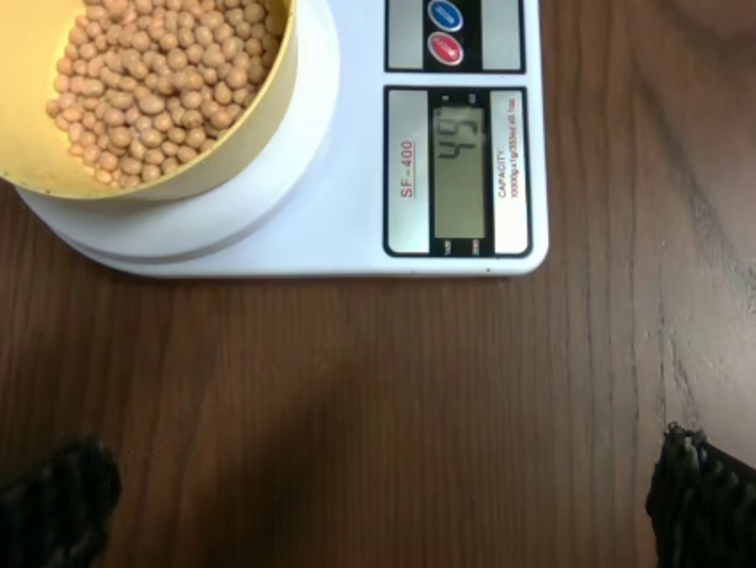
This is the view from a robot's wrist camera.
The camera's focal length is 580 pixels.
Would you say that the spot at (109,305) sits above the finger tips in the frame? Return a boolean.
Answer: true
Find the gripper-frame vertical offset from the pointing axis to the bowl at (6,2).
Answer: 6.8cm up
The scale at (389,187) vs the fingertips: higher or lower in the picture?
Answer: higher
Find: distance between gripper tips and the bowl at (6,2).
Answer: 20.5cm
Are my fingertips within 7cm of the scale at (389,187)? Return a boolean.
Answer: false
